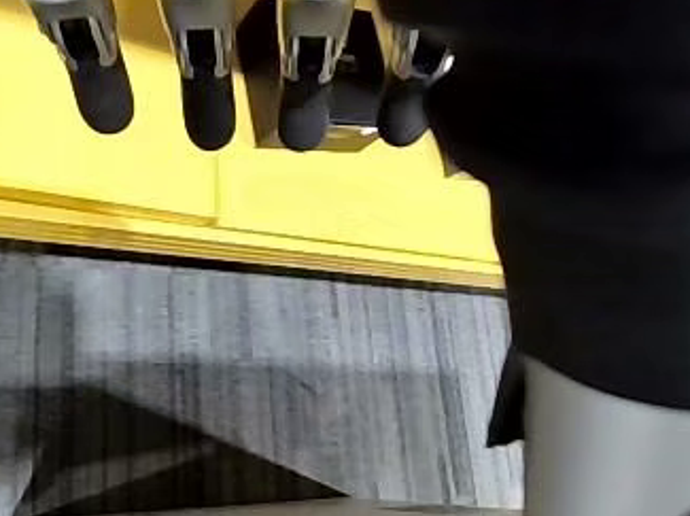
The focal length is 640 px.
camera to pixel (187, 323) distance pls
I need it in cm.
Maybe 58.8 centimetres.
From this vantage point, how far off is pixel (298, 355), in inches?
Close to 25.0 inches.
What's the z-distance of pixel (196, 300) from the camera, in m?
Roughly 0.600 metres from the viewpoint.
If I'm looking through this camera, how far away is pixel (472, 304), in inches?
30.4 inches, roughly.
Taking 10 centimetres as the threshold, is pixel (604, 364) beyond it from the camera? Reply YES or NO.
NO
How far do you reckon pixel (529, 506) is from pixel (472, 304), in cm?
Around 69.9 centimetres, point to point.
